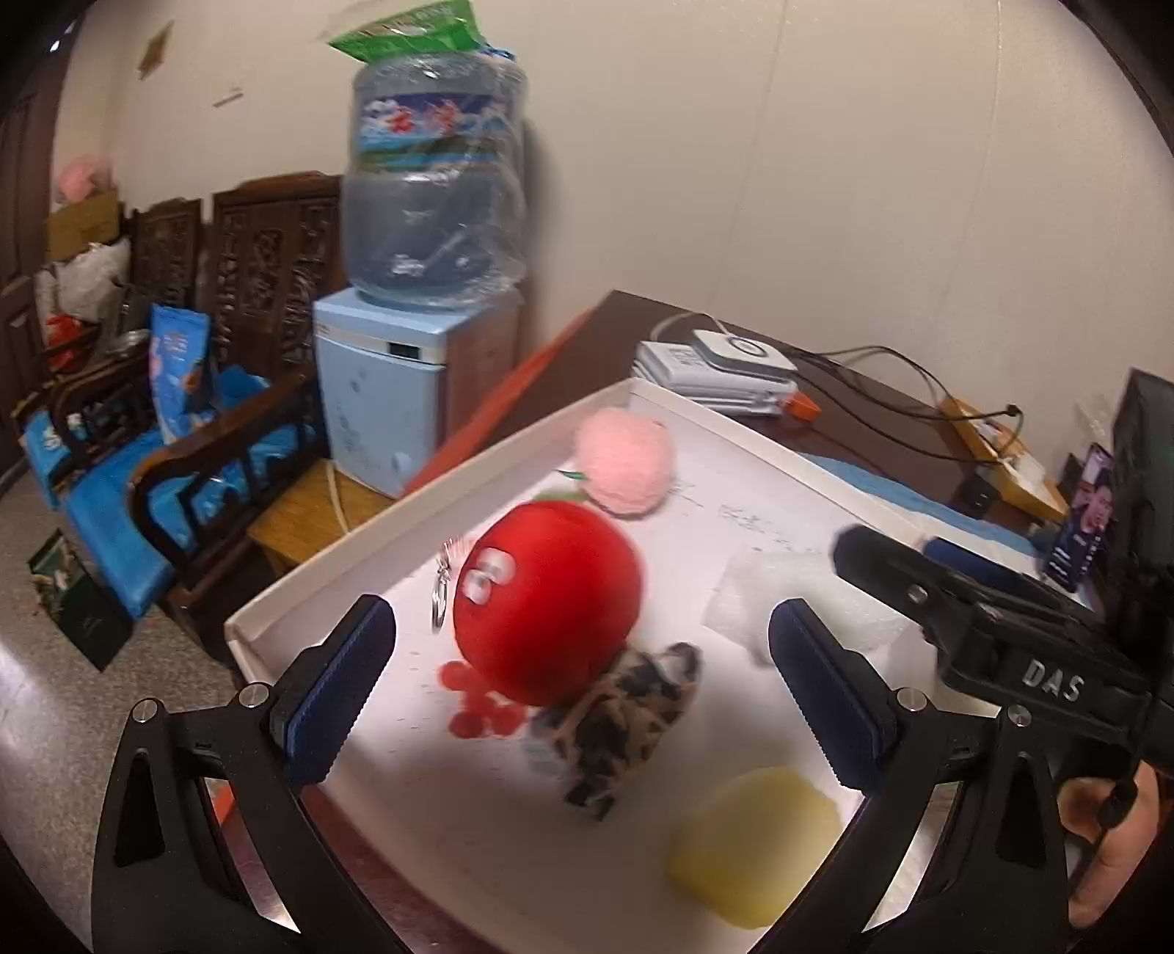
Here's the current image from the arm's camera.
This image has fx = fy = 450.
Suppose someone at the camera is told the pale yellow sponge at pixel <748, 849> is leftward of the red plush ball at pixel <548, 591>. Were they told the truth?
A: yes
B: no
B
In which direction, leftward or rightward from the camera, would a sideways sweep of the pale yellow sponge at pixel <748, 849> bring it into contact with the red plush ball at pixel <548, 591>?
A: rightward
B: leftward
B
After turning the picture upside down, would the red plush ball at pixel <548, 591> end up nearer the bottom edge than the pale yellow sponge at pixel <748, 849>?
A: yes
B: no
A
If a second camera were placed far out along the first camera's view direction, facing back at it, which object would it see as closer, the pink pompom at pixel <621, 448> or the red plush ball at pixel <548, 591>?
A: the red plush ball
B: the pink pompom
B
